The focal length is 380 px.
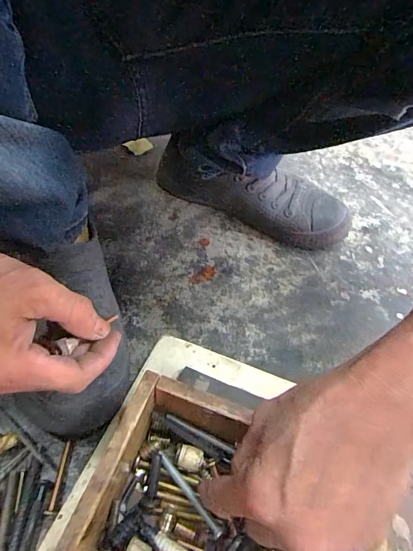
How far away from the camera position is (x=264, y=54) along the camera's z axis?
292 mm

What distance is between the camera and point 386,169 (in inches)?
23.16

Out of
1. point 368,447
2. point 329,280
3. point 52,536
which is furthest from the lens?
point 329,280

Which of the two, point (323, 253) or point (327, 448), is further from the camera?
point (323, 253)

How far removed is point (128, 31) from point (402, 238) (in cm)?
39.6

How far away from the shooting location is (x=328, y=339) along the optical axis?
0.388 m

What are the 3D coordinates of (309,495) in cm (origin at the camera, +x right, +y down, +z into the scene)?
(4.5, 9.6, 16.7)

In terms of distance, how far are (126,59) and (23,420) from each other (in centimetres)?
30.7

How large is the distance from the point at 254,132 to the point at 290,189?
124 mm

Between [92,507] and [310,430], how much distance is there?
5.06 inches

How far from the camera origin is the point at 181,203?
499 mm

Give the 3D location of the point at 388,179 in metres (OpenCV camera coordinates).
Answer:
(0.272, -0.143, 0.570)

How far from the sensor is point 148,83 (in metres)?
0.330

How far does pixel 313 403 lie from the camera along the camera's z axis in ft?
0.586

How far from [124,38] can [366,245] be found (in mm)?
356

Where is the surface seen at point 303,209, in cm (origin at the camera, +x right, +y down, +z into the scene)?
(11.4, -7.8, 44.9)

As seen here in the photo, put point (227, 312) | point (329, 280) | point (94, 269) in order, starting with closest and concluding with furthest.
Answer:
point (94, 269), point (227, 312), point (329, 280)

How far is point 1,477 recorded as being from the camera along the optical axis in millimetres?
288

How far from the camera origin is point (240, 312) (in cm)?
40.0

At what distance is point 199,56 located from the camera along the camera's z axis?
0.306 metres

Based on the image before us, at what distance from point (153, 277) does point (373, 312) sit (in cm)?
24.3

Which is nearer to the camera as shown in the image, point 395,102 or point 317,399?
point 317,399

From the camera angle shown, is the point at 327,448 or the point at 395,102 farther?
the point at 395,102
